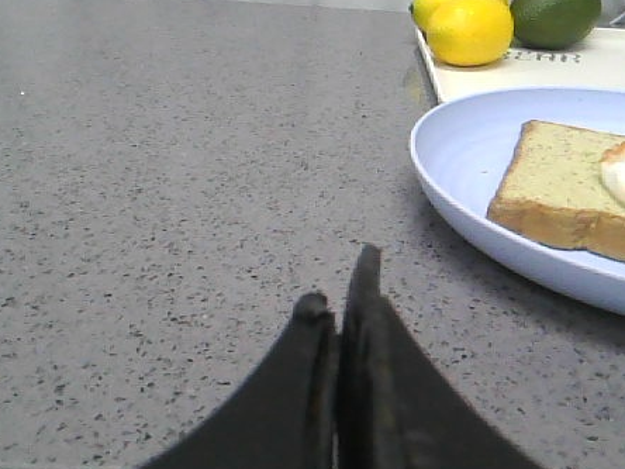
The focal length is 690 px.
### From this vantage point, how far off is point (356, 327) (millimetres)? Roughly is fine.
112

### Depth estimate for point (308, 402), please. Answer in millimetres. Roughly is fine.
84

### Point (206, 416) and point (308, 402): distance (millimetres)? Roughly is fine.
135

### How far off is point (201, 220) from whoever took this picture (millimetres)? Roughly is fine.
318

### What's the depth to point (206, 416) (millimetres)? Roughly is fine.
211

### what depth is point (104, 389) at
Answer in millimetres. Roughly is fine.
222

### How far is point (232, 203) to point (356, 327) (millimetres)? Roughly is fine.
227

